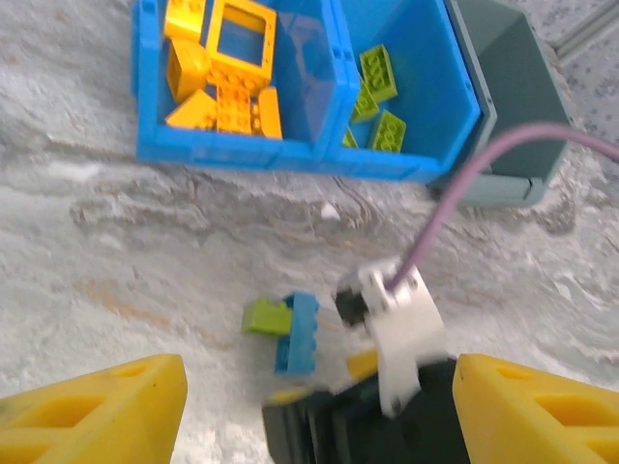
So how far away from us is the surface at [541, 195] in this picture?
approx. 47.1 cm

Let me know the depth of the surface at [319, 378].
approx. 32.6 cm

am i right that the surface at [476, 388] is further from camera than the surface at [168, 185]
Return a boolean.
false

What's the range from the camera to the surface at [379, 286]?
approx. 20.4 cm

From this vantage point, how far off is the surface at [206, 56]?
approx. 32.8 cm

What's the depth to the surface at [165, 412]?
approx. 8.3 cm

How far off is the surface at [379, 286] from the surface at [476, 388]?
approx. 12.3 cm

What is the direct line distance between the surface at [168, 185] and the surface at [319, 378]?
approx. 21.1 cm

